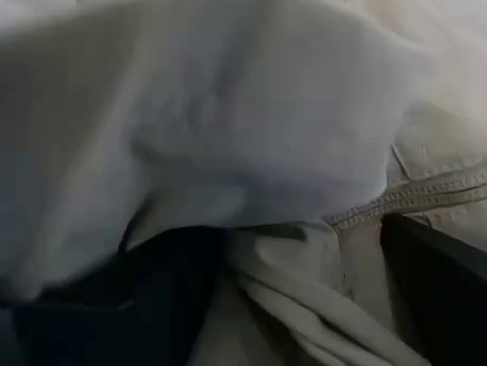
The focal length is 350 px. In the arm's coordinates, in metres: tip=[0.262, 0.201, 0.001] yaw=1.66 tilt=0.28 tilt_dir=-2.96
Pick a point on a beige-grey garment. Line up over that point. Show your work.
Beige-grey garment: pixel (283, 247)
Spot straight below the gripper: (306, 233)
Offset right in the picture ≈ -0.007 m
Offset up in the picture ≈ 0.001 m
Picture right, in the arm's axes = (cos(yaw), sin(yaw)) = (cos(1.66), sin(1.66)) = (-0.089, 0.996)
Picture up, in the arm's axes = (-sin(yaw), cos(yaw)) = (-0.996, -0.089)
Move = offset right × picture right + offset up × picture up = -0.007 × (-0.089, 0.996) + 0.001 × (-0.996, -0.089) = (0.000, -0.007) m
New position = tip + move = (0.262, 0.201) + (0.000, -0.007) = (0.262, 0.194) m
Distance to move = √(0.000² + (-0.007)²) = 0.007 m
Already lined up (within 0.02 m)? 0.007 < 0.02, so yes
